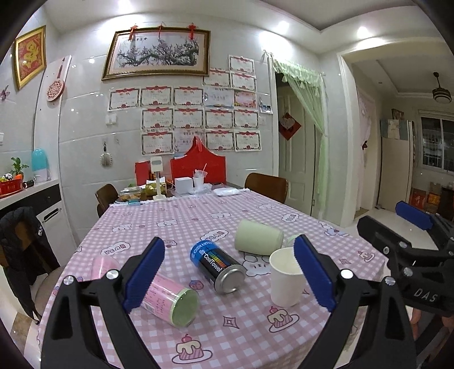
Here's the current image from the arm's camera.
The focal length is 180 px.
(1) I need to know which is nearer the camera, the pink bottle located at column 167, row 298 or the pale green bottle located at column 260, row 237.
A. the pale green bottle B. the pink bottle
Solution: B. the pink bottle
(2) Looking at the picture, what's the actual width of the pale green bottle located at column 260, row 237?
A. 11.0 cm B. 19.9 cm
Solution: A. 11.0 cm
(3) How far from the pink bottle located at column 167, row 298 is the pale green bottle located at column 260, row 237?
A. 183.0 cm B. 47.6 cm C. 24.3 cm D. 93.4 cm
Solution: C. 24.3 cm
